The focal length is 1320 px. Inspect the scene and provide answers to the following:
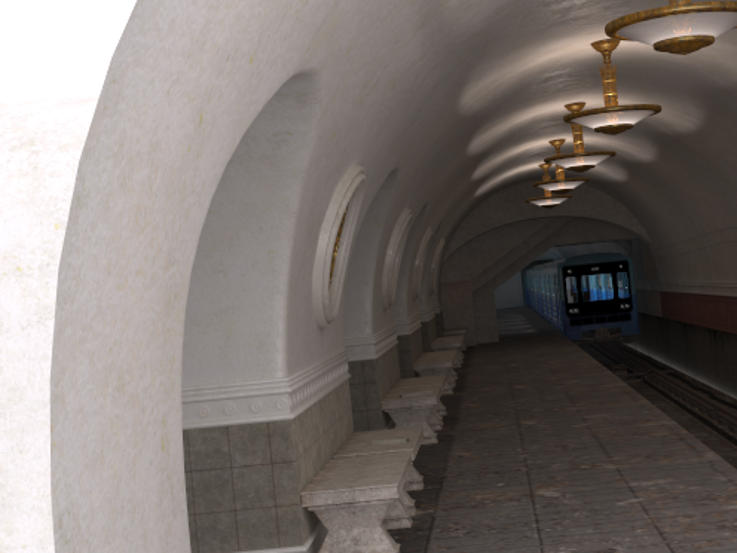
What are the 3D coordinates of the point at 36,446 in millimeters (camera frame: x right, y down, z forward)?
(-1360, 700, 5571)

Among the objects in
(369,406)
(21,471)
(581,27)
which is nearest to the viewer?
(21,471)

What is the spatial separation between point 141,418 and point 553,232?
100ft

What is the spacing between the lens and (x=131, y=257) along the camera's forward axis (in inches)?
181

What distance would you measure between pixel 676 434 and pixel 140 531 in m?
8.94

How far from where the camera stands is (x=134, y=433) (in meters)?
4.75

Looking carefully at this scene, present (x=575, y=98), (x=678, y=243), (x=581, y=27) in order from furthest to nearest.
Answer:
(x=678, y=243) > (x=575, y=98) > (x=581, y=27)

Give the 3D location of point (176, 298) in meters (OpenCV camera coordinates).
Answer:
(-0.76, 0.09, 5.31)

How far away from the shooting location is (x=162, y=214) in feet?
16.1

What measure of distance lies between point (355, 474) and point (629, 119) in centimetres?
581

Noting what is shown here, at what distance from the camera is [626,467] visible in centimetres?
1108

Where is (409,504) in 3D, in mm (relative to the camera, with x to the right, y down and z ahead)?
(310, 1710, 9896)

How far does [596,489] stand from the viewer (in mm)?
10136

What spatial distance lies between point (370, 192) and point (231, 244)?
140 inches

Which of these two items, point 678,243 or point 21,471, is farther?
point 678,243

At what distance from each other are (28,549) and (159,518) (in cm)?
85

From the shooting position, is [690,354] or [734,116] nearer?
[734,116]

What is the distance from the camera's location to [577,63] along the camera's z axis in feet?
47.5

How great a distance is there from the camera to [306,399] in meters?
8.92

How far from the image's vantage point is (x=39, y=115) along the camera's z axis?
629 centimetres

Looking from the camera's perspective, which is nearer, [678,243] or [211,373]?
[211,373]

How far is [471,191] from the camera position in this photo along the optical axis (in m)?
25.9

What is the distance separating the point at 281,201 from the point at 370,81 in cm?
106
